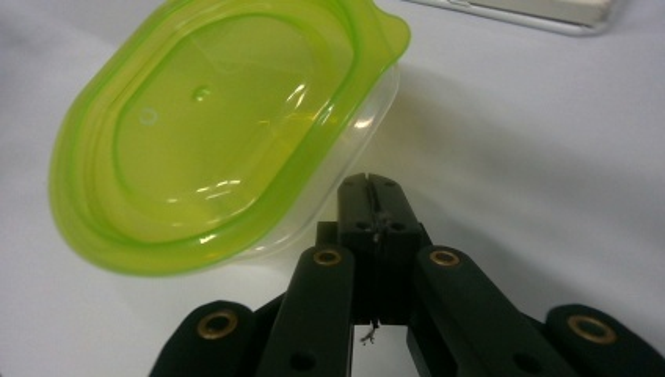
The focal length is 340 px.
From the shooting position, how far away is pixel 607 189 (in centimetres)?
11.5

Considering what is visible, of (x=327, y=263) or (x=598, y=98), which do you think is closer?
(x=327, y=263)

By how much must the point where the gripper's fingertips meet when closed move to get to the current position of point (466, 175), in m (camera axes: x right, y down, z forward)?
(0.043, -0.011, 0.018)

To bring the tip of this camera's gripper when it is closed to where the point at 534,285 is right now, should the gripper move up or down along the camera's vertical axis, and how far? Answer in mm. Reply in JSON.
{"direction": "down", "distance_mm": 25}

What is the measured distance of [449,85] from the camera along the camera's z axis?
0.486 feet

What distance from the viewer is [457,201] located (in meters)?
0.128

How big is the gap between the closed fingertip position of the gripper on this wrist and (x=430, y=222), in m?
0.032

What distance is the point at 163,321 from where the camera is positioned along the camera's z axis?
5.57 inches

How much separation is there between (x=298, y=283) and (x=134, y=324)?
0.118m

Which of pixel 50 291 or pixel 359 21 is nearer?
pixel 359 21

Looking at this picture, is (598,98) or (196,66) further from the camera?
(196,66)

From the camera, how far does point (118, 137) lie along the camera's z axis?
17.4 centimetres

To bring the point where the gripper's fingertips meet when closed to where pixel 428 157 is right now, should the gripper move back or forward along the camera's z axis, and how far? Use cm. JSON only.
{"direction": "forward", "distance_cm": 2.5}

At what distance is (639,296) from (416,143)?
86 mm

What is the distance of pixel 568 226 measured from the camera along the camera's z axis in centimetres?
11.4

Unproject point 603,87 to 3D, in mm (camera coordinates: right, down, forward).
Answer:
(103, -38, 129)

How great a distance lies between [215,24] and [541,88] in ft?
0.530

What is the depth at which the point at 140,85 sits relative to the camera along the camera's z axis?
18.4 centimetres

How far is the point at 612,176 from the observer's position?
11.6 centimetres

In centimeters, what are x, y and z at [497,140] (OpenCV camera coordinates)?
(6.5, -1.8, 13.2)

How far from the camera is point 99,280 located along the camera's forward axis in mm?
159

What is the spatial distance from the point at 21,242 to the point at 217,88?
0.446 ft

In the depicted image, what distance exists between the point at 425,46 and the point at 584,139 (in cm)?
7.7

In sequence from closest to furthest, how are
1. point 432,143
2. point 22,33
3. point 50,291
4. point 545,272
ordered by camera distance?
point 545,272
point 432,143
point 50,291
point 22,33

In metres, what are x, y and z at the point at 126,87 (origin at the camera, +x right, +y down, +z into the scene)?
(-0.113, -0.055, 0.186)

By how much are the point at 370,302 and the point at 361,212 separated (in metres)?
0.021

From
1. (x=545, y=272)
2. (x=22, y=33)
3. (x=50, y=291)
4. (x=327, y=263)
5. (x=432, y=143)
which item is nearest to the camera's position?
(x=327, y=263)
